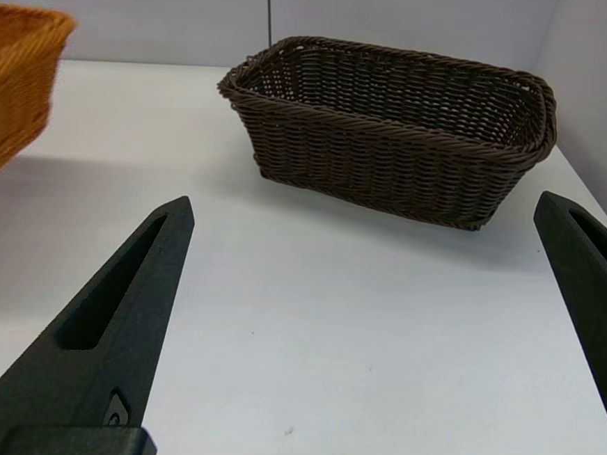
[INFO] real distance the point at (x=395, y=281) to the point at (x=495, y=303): 8 centimeters
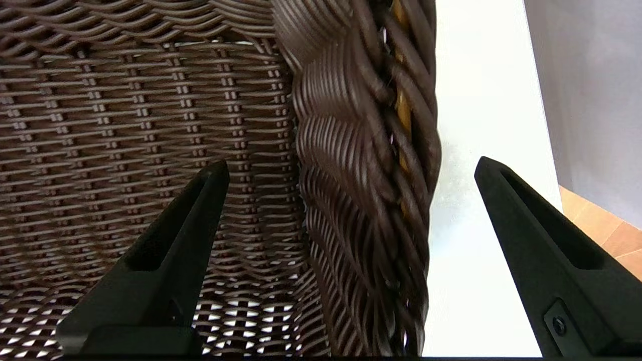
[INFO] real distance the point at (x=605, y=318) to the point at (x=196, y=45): 16 centimeters
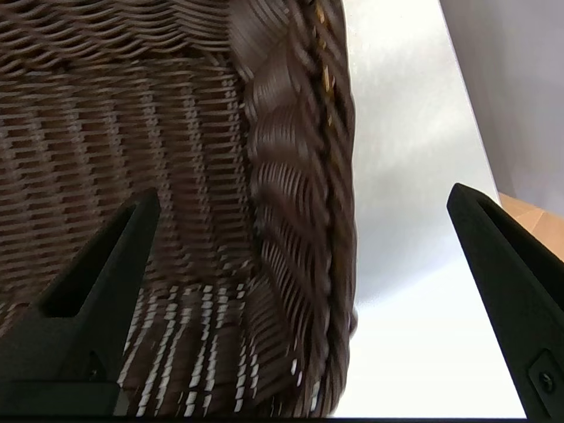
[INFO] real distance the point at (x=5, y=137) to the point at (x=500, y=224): 22 centimeters
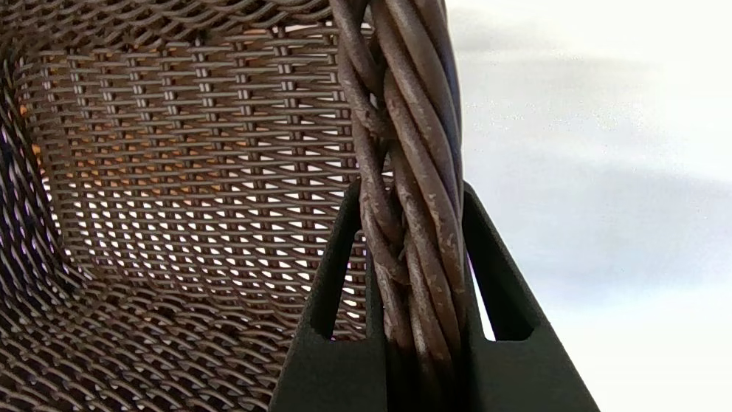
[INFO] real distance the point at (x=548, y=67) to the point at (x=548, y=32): 2 centimeters
